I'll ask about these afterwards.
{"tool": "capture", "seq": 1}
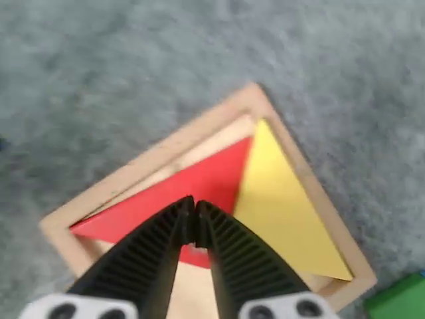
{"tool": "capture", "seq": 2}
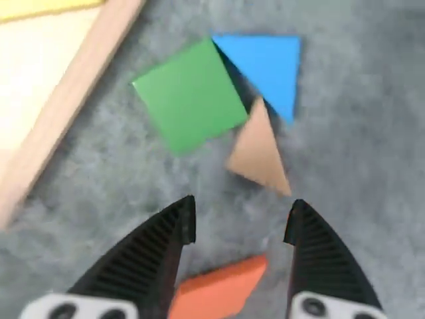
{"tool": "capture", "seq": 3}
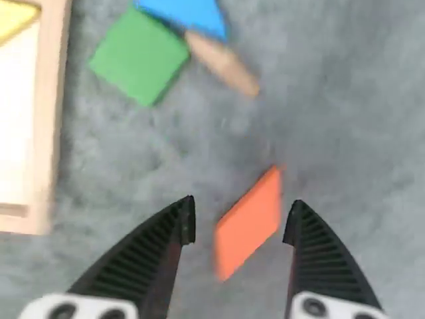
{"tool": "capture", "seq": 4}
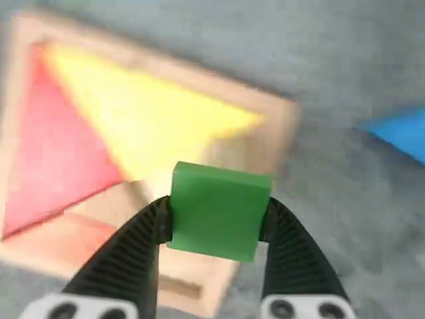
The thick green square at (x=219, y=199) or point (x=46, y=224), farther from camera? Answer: point (x=46, y=224)
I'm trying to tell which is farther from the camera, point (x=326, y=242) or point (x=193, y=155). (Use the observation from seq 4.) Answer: point (x=326, y=242)
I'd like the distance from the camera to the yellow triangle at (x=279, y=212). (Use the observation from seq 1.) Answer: 15.2 centimetres
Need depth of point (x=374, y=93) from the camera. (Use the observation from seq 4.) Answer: 14.5 centimetres
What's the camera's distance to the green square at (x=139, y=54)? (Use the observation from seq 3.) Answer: 14.3 centimetres
